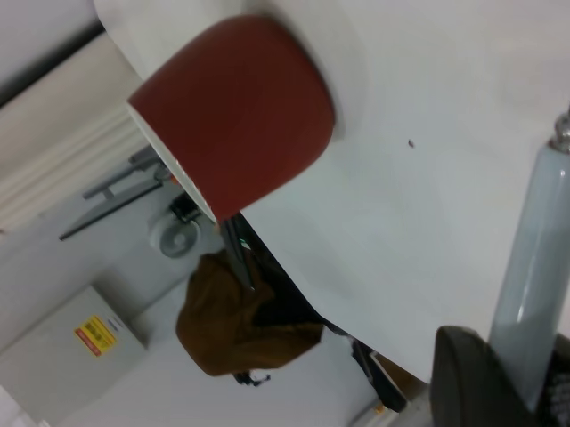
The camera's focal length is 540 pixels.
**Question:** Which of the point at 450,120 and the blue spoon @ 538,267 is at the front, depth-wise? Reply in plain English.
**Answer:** Between the point at 450,120 and the blue spoon @ 538,267, the one that comes first in depth is the blue spoon @ 538,267.

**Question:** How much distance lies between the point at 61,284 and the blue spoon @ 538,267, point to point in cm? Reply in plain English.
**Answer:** Between the point at 61,284 and the blue spoon @ 538,267, the distance is 313.9 centimeters.

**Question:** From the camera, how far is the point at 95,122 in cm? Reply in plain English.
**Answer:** The point at 95,122 is at a depth of 94.5 centimeters.

